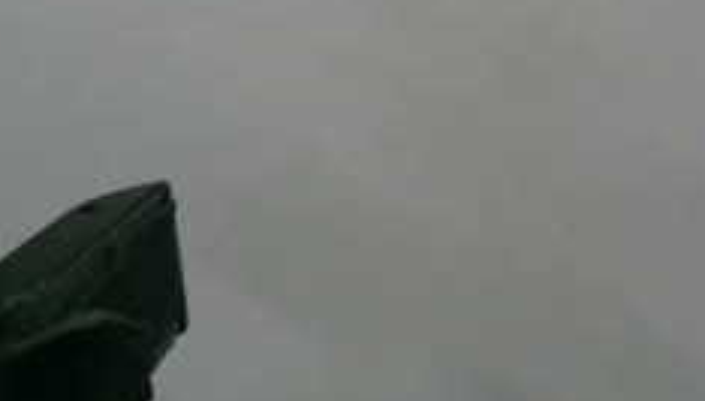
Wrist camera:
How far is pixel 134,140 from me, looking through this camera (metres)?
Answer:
0.21 m from the camera.
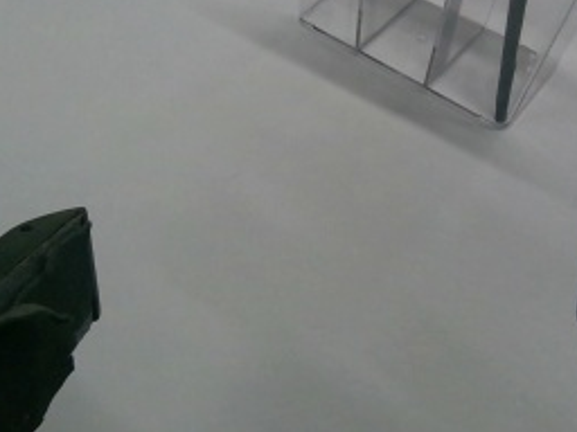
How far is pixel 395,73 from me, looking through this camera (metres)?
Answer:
0.24 m from the camera.
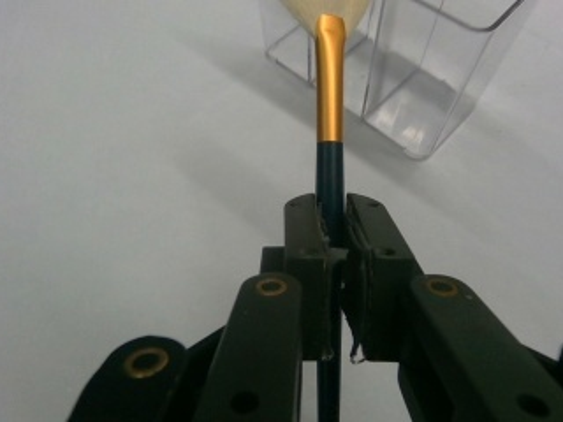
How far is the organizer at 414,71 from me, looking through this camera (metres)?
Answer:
0.16 m from the camera.
